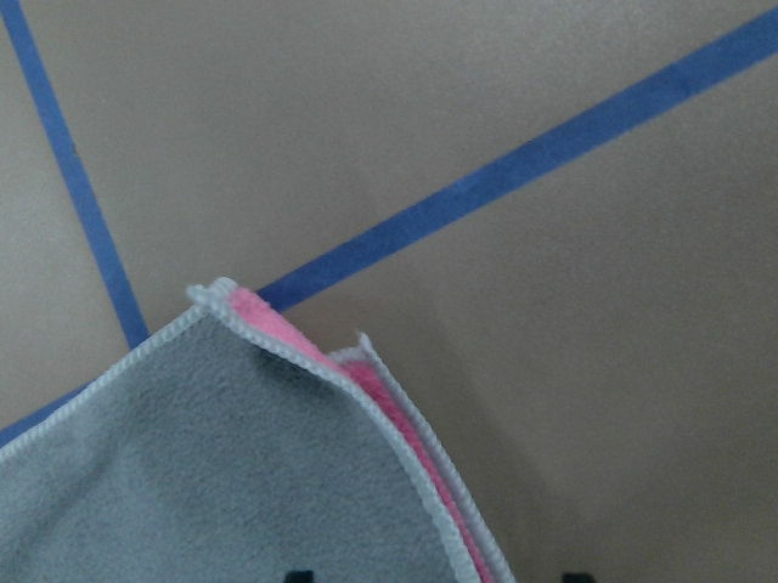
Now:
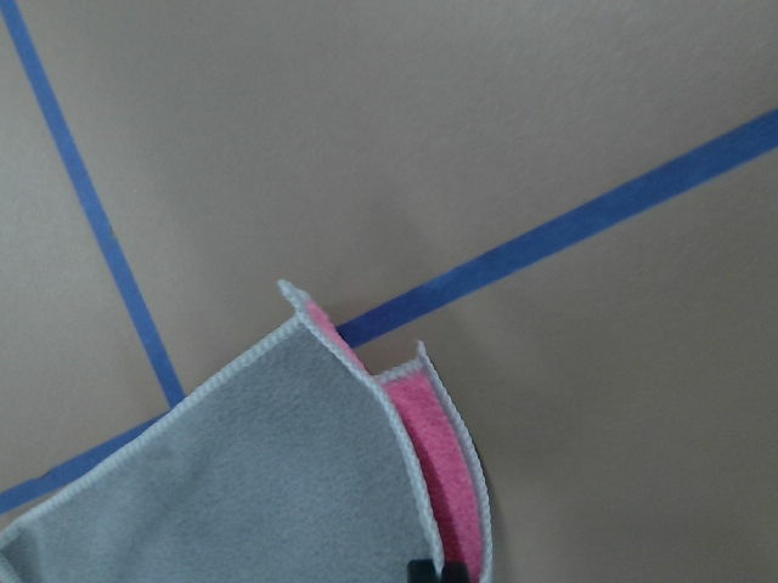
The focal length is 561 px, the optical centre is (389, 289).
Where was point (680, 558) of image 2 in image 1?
out of view
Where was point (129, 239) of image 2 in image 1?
[94, 158]
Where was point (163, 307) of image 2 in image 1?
[129, 235]
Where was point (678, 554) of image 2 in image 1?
out of view
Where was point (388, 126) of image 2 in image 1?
out of view
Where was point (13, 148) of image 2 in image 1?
out of view
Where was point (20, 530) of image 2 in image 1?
out of view
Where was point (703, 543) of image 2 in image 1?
out of view
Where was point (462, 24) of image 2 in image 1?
out of view
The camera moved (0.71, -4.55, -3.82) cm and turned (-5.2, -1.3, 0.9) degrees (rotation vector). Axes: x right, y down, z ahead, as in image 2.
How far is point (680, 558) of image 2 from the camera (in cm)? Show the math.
Match in image 1: out of view, so can't triangulate
Depth ≈ 18.3 cm
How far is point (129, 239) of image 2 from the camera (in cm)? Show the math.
Match in image 1: (94, 158)
Lens distortion: small
Corrected for the turn = (94, 158) rotated by (5.2, 1.3, -0.9) degrees = (100, 110)
Parallax in y = 110 - 239 = -129 px
Pixels from centre = 110 - 289 = -179 px
Depth = (focal length * move down - pixels from centre * move ahead) / parallax = (561 * (-4.55) - (-179) * (-3.82)) / (-129) = (-2552.55 - 683.78) / (-129) = -3236.33 / (-129) = 25.1 cm
